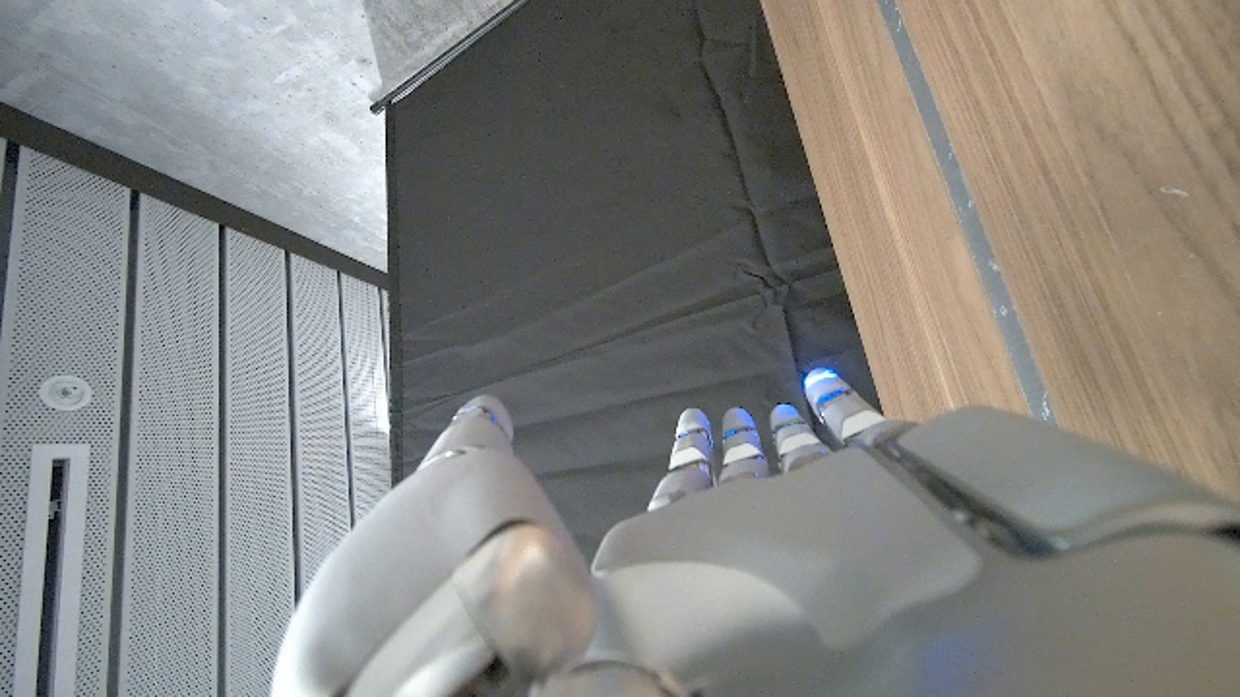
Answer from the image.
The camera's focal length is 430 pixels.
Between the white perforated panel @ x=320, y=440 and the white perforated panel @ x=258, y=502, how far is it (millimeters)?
260

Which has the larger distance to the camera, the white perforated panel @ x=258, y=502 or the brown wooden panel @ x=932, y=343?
white perforated panel

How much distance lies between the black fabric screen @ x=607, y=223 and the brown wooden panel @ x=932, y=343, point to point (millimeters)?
550

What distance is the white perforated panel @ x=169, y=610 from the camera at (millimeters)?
1037

